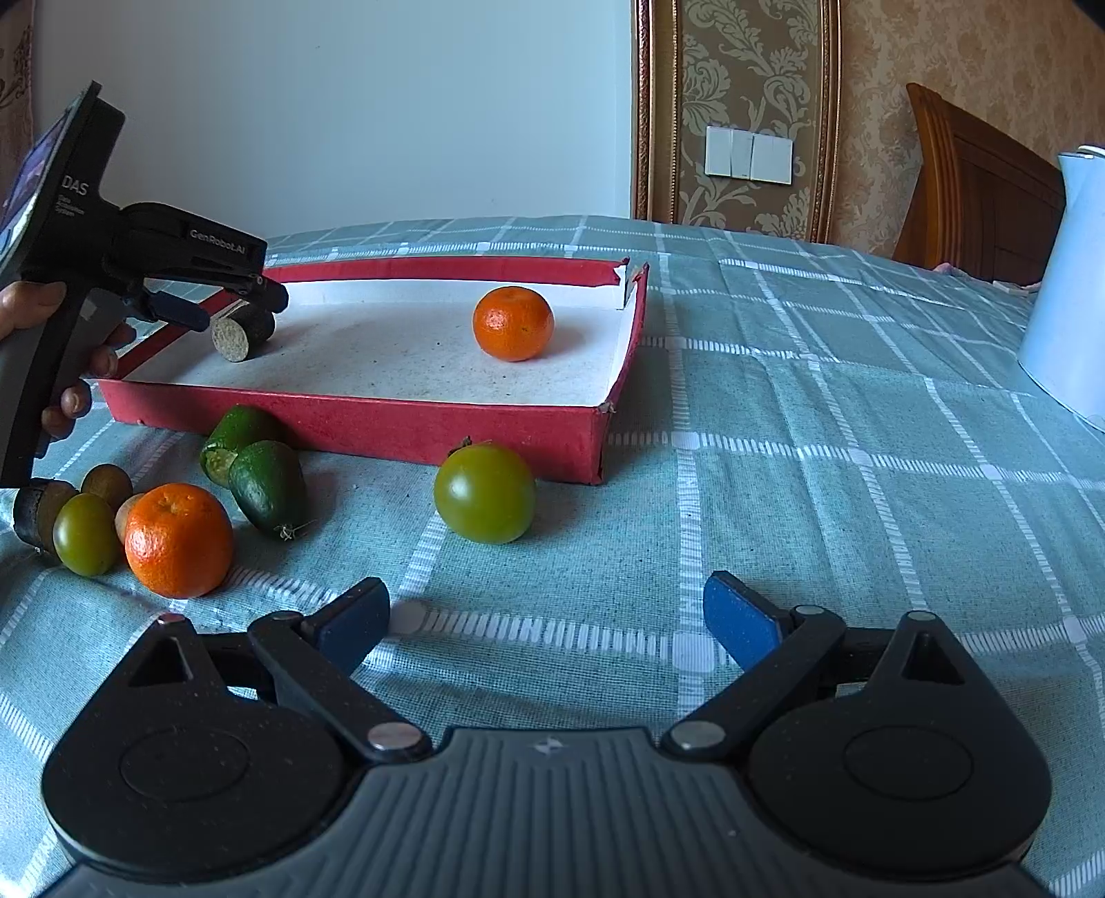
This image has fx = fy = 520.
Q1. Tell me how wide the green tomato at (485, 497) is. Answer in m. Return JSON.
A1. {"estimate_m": 0.034}

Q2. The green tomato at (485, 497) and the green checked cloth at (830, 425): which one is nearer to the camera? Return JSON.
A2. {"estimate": "green tomato"}

